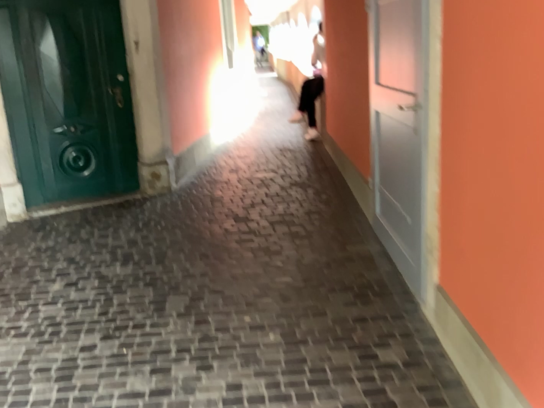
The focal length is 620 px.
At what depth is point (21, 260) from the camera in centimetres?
441

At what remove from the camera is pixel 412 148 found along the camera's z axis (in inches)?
132

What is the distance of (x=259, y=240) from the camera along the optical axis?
4537mm

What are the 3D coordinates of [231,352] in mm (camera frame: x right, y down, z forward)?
(-196, 716, 2955)

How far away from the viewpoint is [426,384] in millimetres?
2614

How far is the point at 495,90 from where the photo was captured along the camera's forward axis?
2152mm

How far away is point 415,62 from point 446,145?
577mm

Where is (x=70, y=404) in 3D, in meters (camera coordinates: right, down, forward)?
(-0.86, 0.85, 2.57)

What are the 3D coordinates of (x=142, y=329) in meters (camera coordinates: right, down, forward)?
(-0.69, 0.67, 3.23)

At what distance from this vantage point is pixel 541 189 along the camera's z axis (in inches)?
72.3

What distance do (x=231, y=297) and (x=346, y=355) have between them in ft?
3.02

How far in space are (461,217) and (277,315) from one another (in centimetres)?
118

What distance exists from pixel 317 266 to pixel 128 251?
4.74 feet

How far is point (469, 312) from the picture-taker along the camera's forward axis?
258 centimetres

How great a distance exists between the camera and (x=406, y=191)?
3455 millimetres

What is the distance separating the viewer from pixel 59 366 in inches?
114

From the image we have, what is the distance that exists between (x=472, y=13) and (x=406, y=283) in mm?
1731
